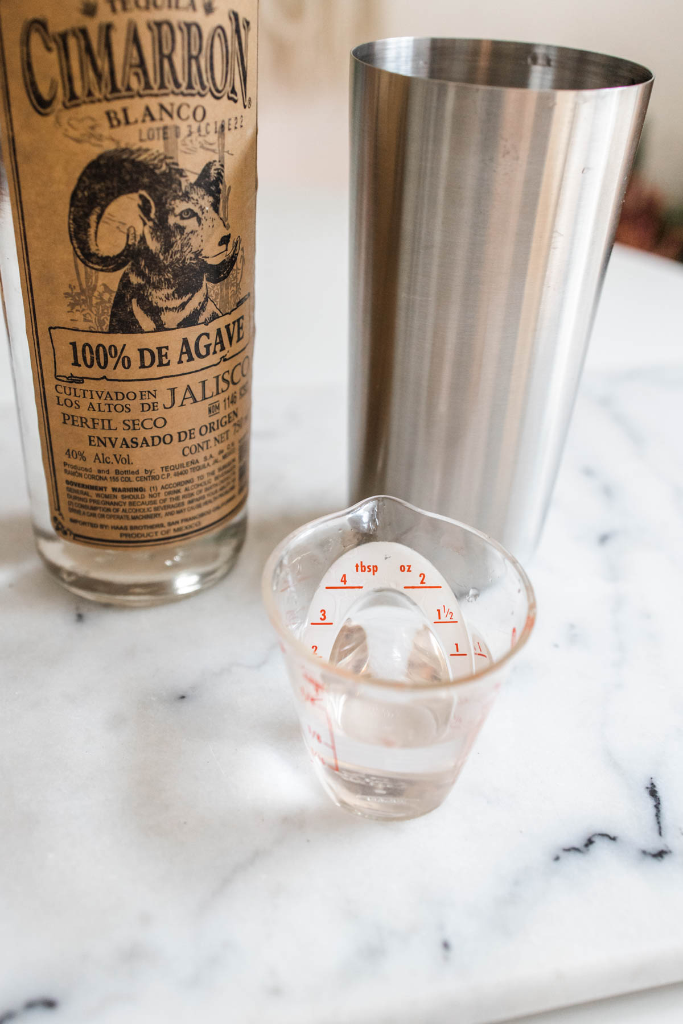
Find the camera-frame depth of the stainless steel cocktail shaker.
approx. 13.5 in

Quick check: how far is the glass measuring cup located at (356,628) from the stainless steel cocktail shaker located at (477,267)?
approx. 3.9 in

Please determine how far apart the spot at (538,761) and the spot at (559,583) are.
approx. 3.0 in

